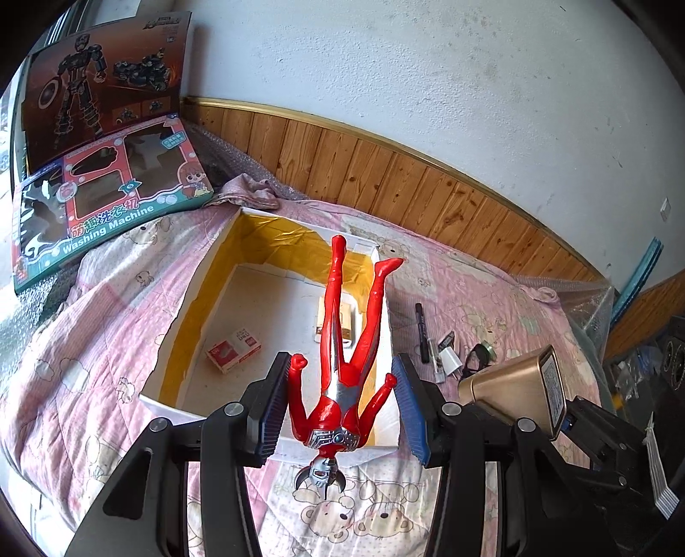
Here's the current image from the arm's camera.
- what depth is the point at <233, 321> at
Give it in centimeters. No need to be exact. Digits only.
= 36
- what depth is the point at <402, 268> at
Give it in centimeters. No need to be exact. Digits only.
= 60
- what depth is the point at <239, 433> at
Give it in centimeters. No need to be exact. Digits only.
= 7
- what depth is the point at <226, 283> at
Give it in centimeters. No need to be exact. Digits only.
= 40
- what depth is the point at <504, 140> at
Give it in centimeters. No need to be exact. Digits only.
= 50
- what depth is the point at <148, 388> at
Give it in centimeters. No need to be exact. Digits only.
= 16
